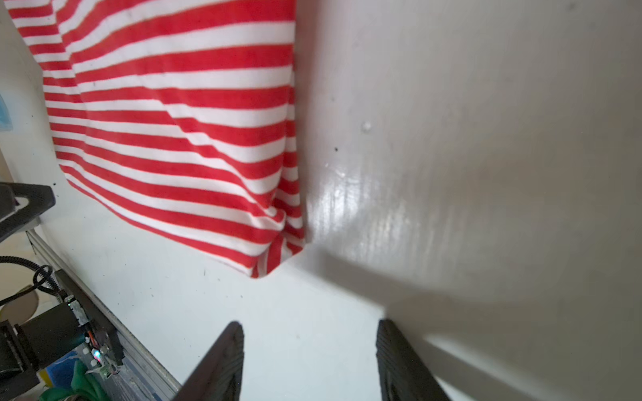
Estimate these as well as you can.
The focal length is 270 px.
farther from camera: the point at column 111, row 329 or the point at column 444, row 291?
The point at column 111, row 329
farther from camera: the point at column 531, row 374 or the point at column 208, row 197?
The point at column 208, row 197
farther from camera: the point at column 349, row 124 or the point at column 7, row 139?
The point at column 7, row 139
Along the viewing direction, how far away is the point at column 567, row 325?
0.068 meters
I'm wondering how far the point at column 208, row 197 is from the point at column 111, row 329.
0.363 meters
